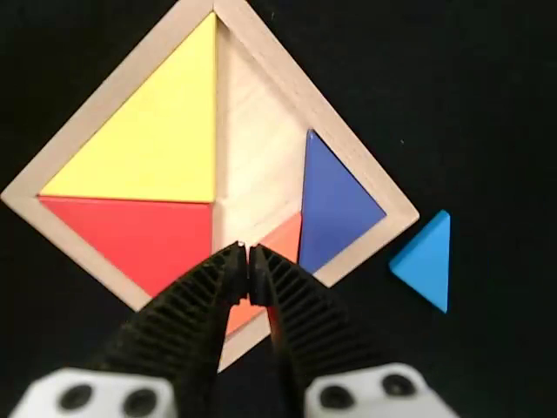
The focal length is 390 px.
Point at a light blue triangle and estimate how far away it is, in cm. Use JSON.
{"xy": [428, 262], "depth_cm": 17.3}
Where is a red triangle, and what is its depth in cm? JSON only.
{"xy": [144, 236], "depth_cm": 16.8}
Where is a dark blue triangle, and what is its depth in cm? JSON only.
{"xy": [335, 205], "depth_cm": 16.7}
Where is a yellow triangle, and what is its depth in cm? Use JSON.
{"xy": [161, 140], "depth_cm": 15.4}
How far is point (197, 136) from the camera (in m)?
0.154
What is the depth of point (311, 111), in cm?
15.5
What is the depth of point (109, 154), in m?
0.155
